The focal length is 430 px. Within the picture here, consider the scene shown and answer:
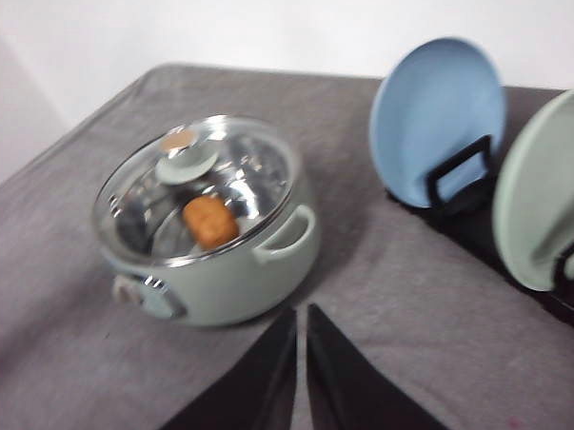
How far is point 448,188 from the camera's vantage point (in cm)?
53.5

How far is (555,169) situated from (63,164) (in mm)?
829

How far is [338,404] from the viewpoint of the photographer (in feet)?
0.25

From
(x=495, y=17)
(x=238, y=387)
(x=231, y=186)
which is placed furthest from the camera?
(x=495, y=17)

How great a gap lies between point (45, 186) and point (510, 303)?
2.584 feet

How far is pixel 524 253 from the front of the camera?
0.42 m

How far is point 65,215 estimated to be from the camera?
73.9 cm

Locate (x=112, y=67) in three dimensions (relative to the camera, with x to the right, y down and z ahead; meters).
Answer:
(-0.489, -0.416, 1.235)

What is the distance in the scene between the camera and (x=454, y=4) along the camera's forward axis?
662 mm

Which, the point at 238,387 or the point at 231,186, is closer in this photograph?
the point at 238,387

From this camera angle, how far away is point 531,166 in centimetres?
37.9

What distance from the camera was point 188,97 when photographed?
934 millimetres

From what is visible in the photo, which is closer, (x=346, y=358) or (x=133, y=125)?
(x=346, y=358)

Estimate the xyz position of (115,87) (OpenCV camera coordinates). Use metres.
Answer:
(-0.506, -0.379, 1.299)

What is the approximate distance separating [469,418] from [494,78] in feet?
1.25

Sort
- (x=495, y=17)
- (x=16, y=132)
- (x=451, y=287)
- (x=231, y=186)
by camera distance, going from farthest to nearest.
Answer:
(x=16, y=132) > (x=495, y=17) > (x=231, y=186) > (x=451, y=287)

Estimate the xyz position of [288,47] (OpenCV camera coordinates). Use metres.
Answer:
(0.004, -0.341, 0.878)

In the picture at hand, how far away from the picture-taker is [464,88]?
0.53m

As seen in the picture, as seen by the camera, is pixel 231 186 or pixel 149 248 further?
pixel 231 186

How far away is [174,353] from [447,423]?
29.9cm

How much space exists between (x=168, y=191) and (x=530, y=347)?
428mm

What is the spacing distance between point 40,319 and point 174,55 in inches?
28.29

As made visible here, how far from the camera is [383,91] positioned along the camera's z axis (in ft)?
1.53
